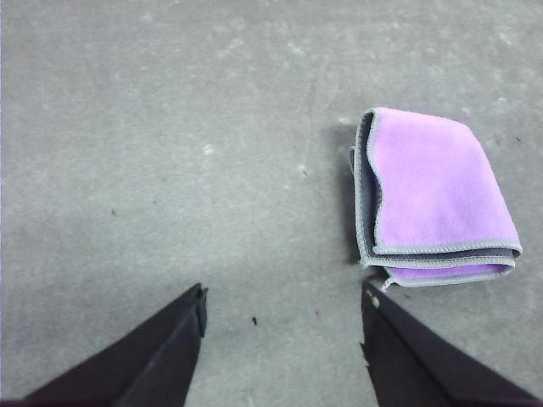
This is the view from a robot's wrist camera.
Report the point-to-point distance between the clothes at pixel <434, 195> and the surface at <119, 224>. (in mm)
239 mm
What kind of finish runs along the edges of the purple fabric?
Grey overlock-style stitching
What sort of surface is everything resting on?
A flat, speckled grey surface
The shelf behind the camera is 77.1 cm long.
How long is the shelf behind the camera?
The shelf behind the camera is 77.1 cm long.
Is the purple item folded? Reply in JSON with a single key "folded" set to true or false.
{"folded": true}
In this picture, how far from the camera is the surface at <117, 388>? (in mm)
72 mm
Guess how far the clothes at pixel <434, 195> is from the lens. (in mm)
307 mm
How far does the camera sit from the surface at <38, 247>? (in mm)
257 mm
